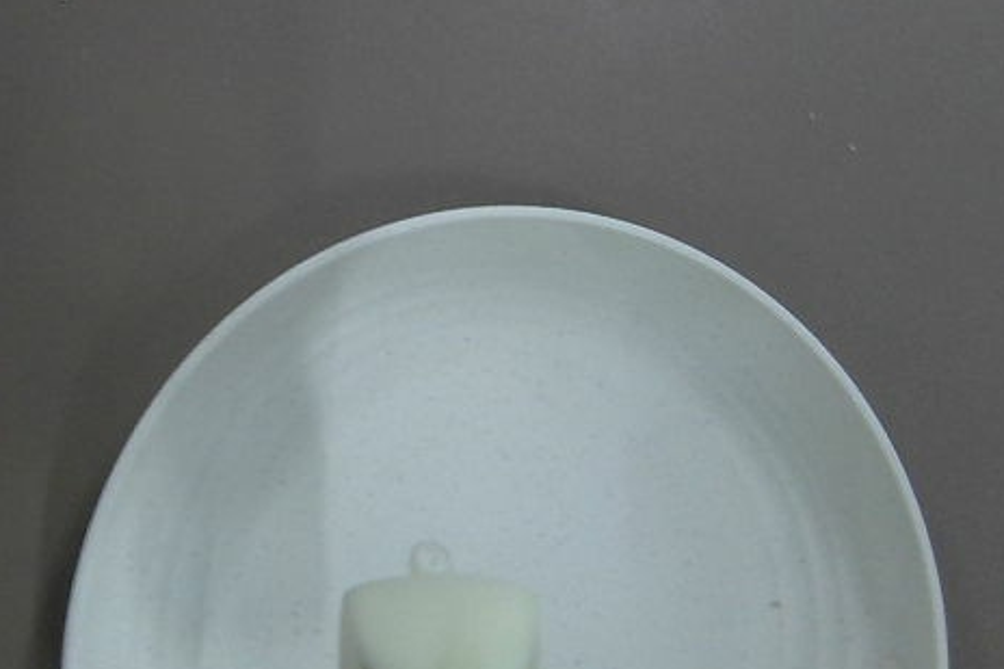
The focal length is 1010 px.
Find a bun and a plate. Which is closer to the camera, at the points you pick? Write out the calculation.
Bun: pixel (440, 650), depth ≈ 13.4 cm
Plate: pixel (656, 414), depth ≈ 25.1 cm
Depths: 13.4 < 25.1
Closer: bun
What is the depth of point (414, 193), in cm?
26.5
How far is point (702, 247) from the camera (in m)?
0.273
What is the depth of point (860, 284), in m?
0.276
